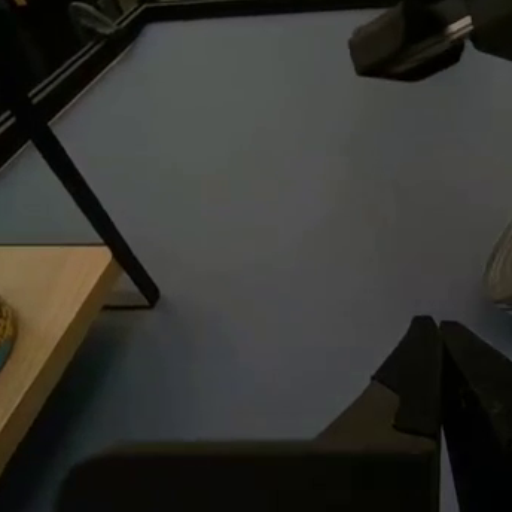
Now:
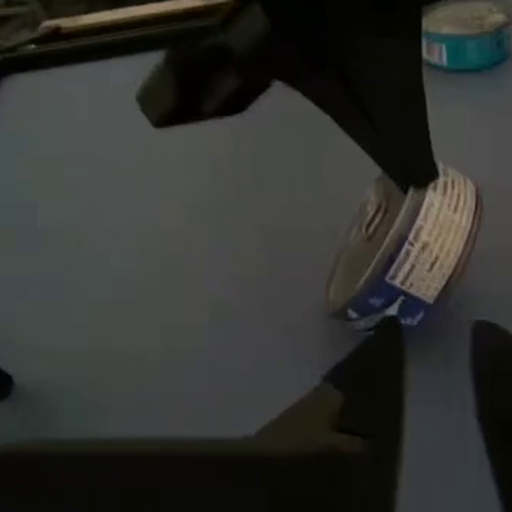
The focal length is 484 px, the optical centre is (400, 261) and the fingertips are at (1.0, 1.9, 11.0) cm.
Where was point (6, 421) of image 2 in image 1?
[156, 328]
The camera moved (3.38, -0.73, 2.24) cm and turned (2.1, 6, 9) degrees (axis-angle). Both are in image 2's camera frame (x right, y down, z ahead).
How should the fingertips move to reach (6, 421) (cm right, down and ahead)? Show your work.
In image 1: (156, 328)
Lens distortion: small
With the camera's turn undone = (156, 328) rotated by (-2.1, -6, -9) degrees = (103, 395)
Parallax in x = 103 - 6 = 97 px
Pixels from centre = 103 - 400 = -297 px
Depth = (focal length * move right - pixels from centre * move ahead) / parallax = (484 * 3.38 - (-297) * 2.24) / 97 = (1635.92 - (-665.28)) / 97 = 2301.2 / 97 = 23.7 cm
Right of the camera ≈ -19.6 cm
Down from the camera ≈ 8.0 cm
From the fingertips = (right, down, depth) - fingertips = (-19.6, 8.0, 23.7) - (1.0, 1.9, 11.0) = (-20.6, 6.1, 12.7) cm
Would closing now pinch that exact spot? no
